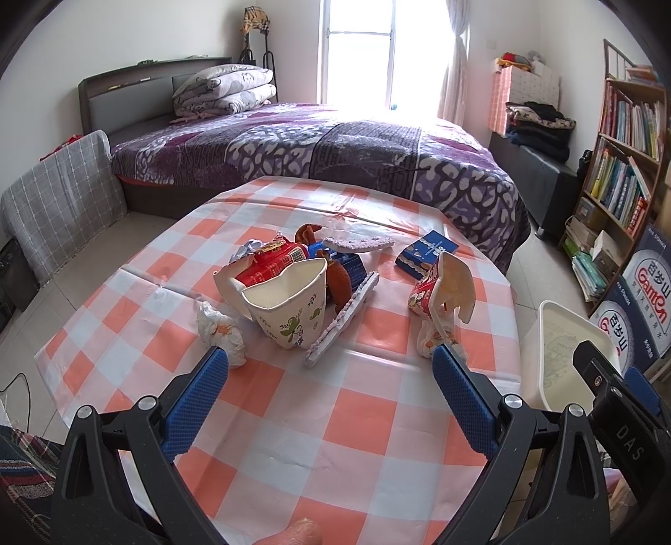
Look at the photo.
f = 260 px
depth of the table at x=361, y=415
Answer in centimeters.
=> Roughly 20.8 cm
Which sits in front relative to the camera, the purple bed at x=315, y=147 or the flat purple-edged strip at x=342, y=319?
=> The flat purple-edged strip
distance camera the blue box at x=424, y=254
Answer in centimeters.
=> Roughly 35.7 cm
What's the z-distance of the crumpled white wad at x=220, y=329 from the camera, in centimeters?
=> Roughly 24.0 cm
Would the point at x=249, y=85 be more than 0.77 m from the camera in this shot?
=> Yes
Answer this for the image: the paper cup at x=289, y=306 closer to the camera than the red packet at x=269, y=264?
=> Yes
